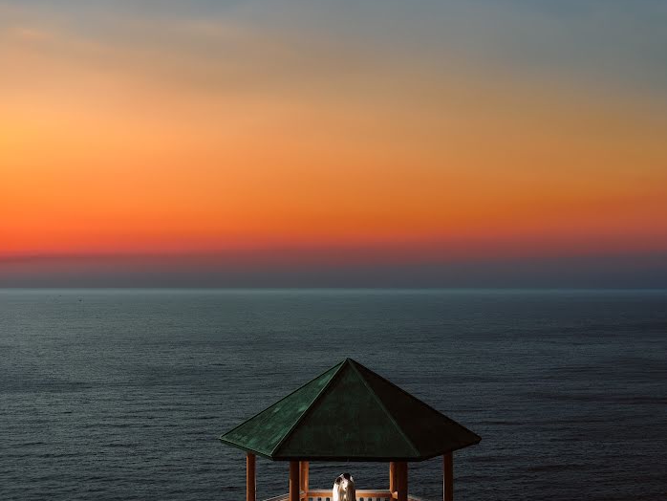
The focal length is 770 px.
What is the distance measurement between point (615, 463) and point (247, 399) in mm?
34715

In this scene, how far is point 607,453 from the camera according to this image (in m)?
49.9

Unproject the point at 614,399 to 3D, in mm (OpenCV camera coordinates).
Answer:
(25849, 13661, 71512)

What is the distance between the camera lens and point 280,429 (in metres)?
14.8

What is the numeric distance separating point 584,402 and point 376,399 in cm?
6008

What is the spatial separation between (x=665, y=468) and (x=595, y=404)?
72.8ft

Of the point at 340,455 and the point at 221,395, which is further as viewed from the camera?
the point at 221,395

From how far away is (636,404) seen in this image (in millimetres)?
68390

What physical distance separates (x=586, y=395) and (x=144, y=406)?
1609 inches

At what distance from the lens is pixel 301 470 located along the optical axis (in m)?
18.1

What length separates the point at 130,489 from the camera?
138 feet

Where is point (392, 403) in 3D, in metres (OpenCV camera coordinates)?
(1.14, 2.98, 15.08)

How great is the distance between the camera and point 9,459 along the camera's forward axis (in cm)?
4849

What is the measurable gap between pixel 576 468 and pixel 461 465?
22.0 feet

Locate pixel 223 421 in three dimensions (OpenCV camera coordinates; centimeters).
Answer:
(-860, 1330, 6048)

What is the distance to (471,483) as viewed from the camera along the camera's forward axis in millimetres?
42944

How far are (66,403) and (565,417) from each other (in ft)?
143

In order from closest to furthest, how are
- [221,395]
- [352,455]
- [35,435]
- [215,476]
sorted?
1. [352,455]
2. [215,476]
3. [35,435]
4. [221,395]

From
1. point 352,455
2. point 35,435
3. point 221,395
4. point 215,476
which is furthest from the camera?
point 221,395

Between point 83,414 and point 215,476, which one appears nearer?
point 215,476

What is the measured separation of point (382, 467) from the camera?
156ft

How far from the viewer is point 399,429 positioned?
14.5 m
